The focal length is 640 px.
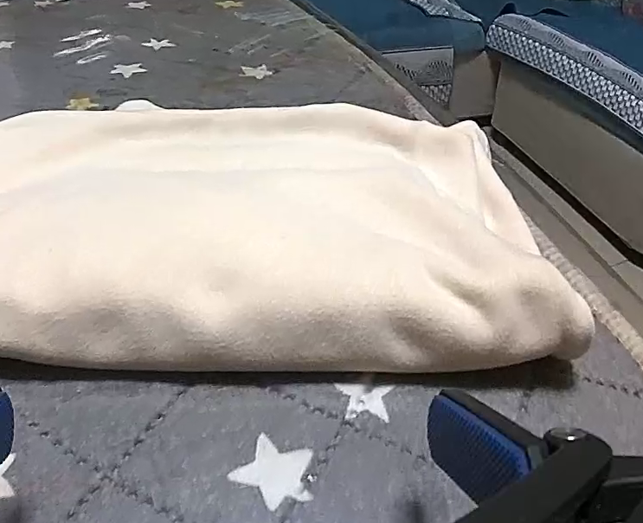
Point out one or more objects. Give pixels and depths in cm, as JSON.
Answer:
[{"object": "cream garment", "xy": [195, 244], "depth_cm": 21.0}]

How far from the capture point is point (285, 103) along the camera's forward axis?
0.370m

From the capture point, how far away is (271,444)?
0.185 m

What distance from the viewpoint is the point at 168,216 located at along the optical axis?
0.223 meters

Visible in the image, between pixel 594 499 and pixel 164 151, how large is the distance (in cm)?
23.5

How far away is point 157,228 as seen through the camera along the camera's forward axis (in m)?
0.215

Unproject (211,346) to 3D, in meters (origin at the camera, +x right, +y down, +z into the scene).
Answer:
(-0.033, 0.026, 0.195)

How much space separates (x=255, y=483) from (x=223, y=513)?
0.013 m

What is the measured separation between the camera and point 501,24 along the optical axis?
1569 millimetres

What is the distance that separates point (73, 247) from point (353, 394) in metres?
0.104

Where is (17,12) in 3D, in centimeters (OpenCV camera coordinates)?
(-28.7, -24.2, 53.7)

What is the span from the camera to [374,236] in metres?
0.224

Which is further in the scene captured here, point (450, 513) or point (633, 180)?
point (633, 180)

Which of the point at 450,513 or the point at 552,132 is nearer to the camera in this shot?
the point at 450,513

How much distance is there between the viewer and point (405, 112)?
36.4 cm

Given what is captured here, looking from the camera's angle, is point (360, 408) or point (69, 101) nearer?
point (360, 408)

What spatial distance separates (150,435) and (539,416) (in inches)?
4.83

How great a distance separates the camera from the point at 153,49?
1.451ft
